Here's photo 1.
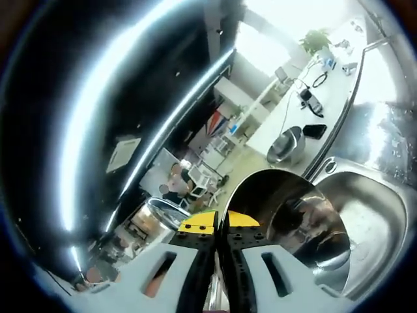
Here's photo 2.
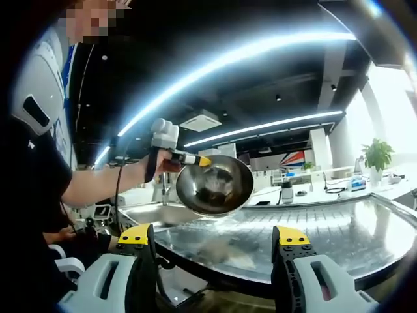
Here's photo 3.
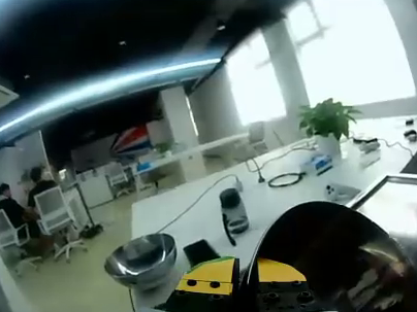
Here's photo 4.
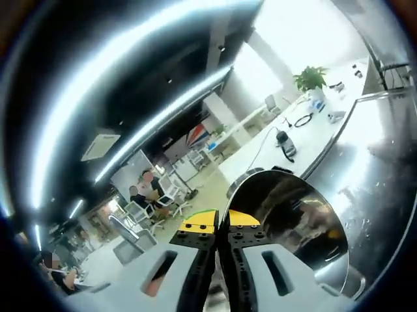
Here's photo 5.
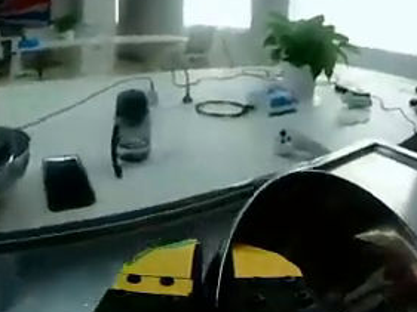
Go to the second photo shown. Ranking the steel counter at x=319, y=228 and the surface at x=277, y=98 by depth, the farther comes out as the surface at x=277, y=98.
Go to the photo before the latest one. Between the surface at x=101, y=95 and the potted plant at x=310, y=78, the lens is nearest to the potted plant at x=310, y=78.
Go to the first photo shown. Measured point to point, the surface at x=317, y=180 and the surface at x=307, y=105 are 0.45 m apart.
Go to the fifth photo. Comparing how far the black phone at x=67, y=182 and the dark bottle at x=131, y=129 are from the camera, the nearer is the black phone.
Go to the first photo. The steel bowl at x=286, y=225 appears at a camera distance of 0.15 m.
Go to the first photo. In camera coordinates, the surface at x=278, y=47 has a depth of 2.73 m.
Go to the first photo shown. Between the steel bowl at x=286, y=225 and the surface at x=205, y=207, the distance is 3.71 m.
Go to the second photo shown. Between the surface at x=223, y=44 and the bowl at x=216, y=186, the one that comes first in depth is the bowl at x=216, y=186.
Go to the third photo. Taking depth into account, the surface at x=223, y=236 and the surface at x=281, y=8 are 3.84 m apart.
